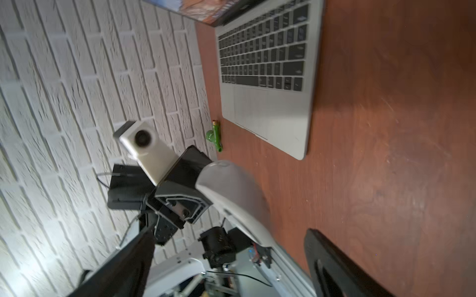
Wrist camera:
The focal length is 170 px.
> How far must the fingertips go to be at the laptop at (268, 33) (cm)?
26.2
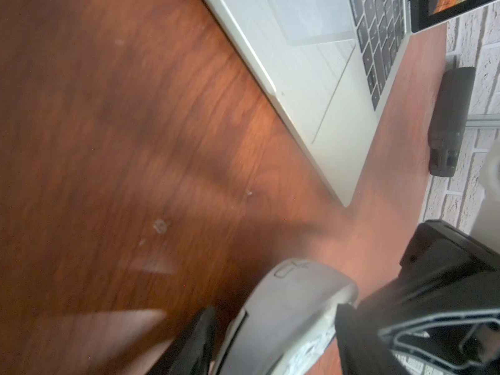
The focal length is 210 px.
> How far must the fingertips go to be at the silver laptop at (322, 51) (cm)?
14.1
